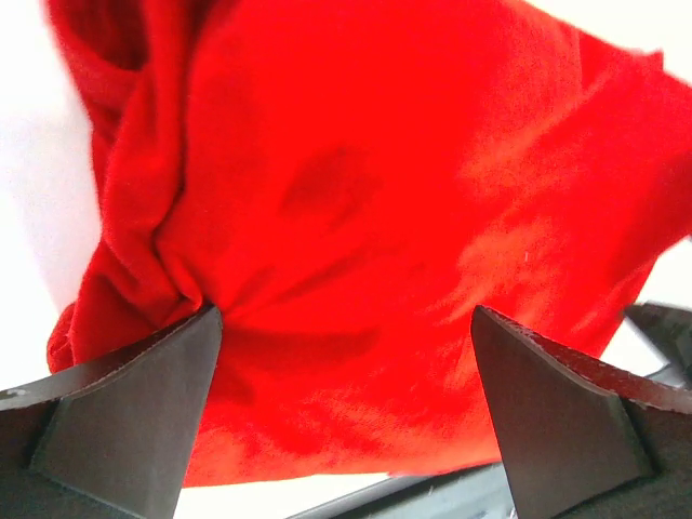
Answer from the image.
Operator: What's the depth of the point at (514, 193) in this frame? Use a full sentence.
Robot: In camera coordinates, the point at (514, 193) has a depth of 164 mm.
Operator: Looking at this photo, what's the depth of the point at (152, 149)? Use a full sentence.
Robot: From the viewpoint of this photo, the point at (152, 149) is 106 mm away.
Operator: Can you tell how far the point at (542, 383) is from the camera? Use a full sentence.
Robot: In this image, the depth of the point at (542, 383) is roughly 94 mm.
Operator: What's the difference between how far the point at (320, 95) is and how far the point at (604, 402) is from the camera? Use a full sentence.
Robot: From the viewpoint, the point at (320, 95) is farther than the point at (604, 402) by approximately 47 mm.
